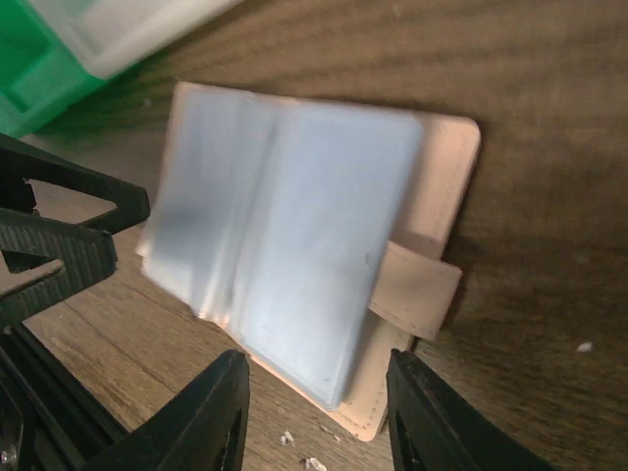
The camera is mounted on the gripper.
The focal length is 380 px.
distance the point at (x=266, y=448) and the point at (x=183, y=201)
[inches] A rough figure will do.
It comes to 5 in.
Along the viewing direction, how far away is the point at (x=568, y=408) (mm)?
Roughly 93 mm from the viewpoint.
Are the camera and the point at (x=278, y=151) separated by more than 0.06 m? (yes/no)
yes
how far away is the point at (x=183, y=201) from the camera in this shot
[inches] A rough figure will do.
Maybe 7 in.
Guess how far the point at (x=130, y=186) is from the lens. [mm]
Around 176 mm.
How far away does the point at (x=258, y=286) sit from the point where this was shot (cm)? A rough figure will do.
About 15 cm.
